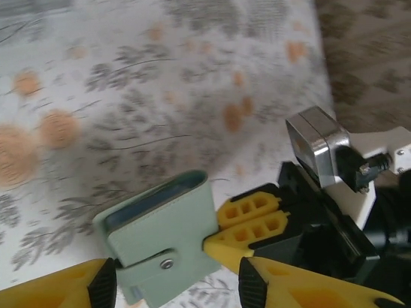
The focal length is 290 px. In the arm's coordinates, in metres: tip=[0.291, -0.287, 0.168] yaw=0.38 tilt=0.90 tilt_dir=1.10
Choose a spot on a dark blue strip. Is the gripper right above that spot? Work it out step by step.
Dark blue strip: pixel (148, 202)
Spot straight below the gripper: (29, 229)
Error right in the picture ~ 0.046 m
Error up in the picture ~ 0.019 m
Picture right, in the arm's axes = (cos(yaw), sin(yaw)) = (cos(0.38), sin(0.38)) = (0.929, 0.371)
Picture up, in the arm's axes = (-sin(yaw), cos(yaw)) = (-0.371, 0.929)
Move = error right * picture right + error up * picture up = 0.046 * (0.929, 0.371) + 0.019 * (-0.371, 0.929) = (0.036, 0.035) m
Target = tip + move = (0.291, -0.287) + (0.036, 0.035) = (0.327, -0.252) m
Distance to move = sqrt(0.036**2 + 0.035**2) = 0.050 m
Lined up (within 0.02 m)? 0.050 >= 0.02, so no
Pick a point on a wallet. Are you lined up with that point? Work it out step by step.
Wallet: pixel (159, 238)
Spot straight below the gripper: (29, 229)
Error right in the picture ~ 0.059 m
Error up in the picture ~ -0.005 m
Picture right, in the arm's axes = (cos(yaw), sin(yaw)) = (cos(0.38), sin(0.38)) = (0.929, 0.371)
Picture up, in the arm's axes = (-sin(yaw), cos(yaw)) = (-0.371, 0.929)
Move = error right * picture right + error up * picture up = 0.059 * (0.929, 0.371) + (-0.005) * (-0.371, 0.929) = (0.057, 0.017) m
Target = tip + move = (0.291, -0.287) + (0.057, 0.017) = (0.348, -0.270) m
Distance to move = sqrt(0.057**2 + 0.017**2) = 0.059 m
Lined up (within 0.02 m)? 0.059 >= 0.02, so no
